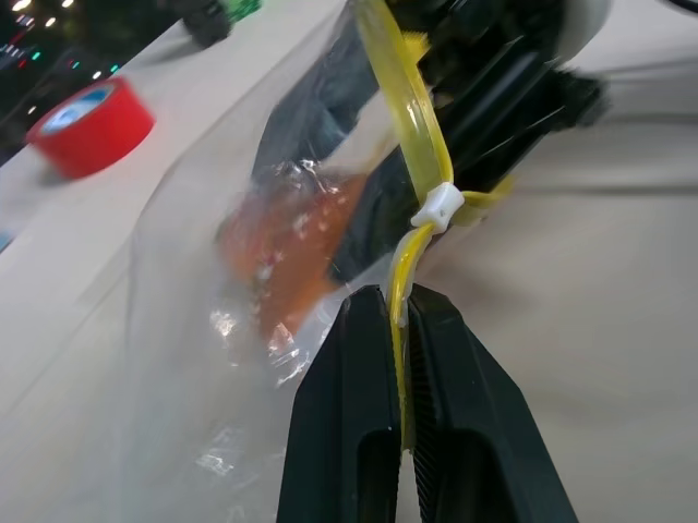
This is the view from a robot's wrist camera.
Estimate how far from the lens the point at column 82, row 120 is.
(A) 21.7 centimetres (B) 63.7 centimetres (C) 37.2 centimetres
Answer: (C) 37.2 centimetres
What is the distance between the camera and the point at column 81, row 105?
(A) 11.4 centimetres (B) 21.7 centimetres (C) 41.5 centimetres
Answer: (C) 41.5 centimetres
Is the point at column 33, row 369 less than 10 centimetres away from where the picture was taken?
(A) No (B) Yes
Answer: (A) No
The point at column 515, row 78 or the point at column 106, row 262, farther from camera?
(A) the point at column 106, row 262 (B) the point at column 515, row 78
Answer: (A) the point at column 106, row 262
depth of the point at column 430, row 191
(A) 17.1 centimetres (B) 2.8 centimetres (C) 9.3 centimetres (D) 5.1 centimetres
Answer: (C) 9.3 centimetres
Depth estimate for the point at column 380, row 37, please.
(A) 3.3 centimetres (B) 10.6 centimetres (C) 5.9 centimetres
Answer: (B) 10.6 centimetres
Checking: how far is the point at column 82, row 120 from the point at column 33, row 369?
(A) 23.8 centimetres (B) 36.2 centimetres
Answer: (A) 23.8 centimetres
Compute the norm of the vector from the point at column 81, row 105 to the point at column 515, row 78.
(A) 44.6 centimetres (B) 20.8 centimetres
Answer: (A) 44.6 centimetres
